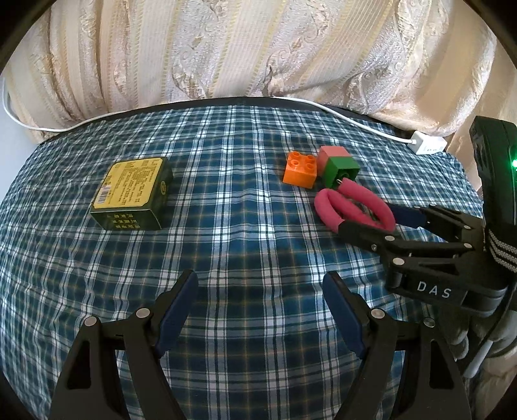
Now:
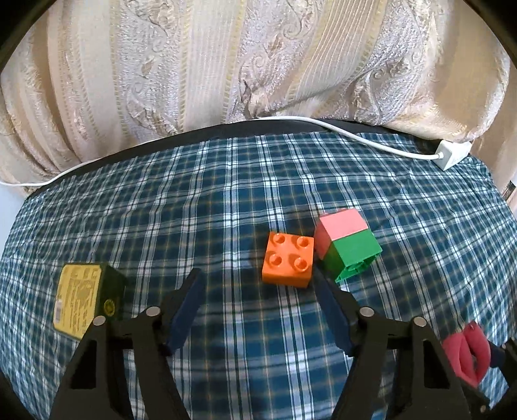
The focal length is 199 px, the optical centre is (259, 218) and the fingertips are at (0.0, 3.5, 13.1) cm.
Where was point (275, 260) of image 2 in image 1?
[294, 162]
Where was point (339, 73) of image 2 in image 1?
[339, 71]
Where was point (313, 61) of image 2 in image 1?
[322, 60]
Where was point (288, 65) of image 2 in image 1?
[302, 61]
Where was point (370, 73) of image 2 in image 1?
[362, 74]
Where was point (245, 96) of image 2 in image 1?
[267, 78]
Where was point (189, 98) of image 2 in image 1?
[223, 72]
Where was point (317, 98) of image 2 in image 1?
[320, 87]
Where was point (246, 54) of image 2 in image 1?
[275, 48]
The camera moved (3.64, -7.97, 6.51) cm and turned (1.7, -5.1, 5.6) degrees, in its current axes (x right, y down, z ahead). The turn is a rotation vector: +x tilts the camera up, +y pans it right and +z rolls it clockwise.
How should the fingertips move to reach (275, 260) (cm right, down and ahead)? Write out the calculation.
In image 1: (294, 162)
Lens distortion: small
Corrected for the turn = (294, 162) rotated by (-1.7, 5.1, -5.6) degrees = (307, 163)
Disparity in y = 163 - 260 = -97 px
Pixels from centre = 163 - 218 = -55 px
Depth = (focal length * move down - pixels from centre * move ahead) / disparity = (199 * (-7.97) - (-55) * 6.51) / (-97) = (-1586.03 - (-358.05)) / (-97) = -1227.98 / (-97) = 12.7 cm
Right of the camera = (x - centre x) * depth / focal length = (275 - 259) * 12.7 / 199 = 1.0 cm
Down from the camera = (y - centre y) * depth / focal length = (260 - 218) * 12.7 / 199 = 2.7 cm
From the fingertips = (right, down, depth) - fingertips = (1.0, 2.7, 12.7) - (0.0, 3.5, 13.1) = (1.0, -0.8, -0.4) cm
Between the fingers? yes
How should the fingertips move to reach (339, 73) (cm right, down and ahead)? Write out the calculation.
In image 1: (339, 71)
Lens distortion: too large to triangulate
Depth by eye ~ 18.7 cm
Right of the camera ~ 10.1 cm
Down from the camera ~ -18.4 cm
From the fingertips = (right, down, depth) - fingertips = (10.1, -18.4, 18.7) - (0.0, 3.5, 13.1) = (10.1, -21.9, 5.6) cm
Between the fingers? no
